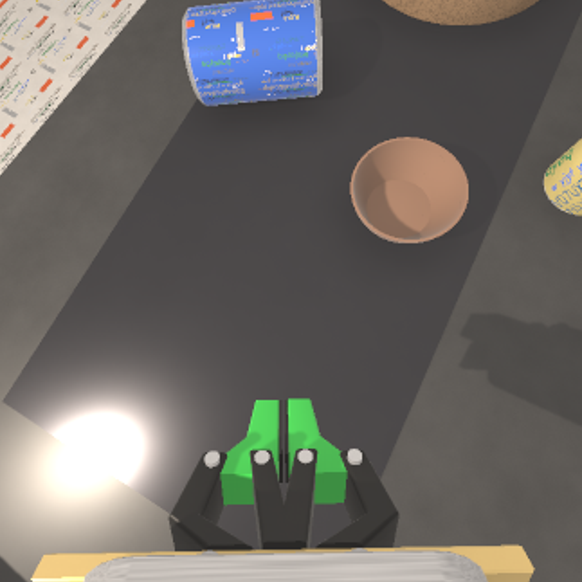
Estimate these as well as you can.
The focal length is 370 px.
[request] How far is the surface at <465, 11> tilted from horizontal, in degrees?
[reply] 78 deg
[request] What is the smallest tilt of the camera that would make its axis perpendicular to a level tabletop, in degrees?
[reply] 13 deg
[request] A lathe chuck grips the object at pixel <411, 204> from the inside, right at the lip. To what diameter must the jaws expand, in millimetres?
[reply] 81 mm
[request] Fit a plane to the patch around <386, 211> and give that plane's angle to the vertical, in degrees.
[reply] 90 deg
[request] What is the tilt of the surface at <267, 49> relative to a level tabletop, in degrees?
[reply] 43 deg
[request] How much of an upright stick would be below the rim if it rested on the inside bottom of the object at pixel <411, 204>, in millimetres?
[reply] 35 mm
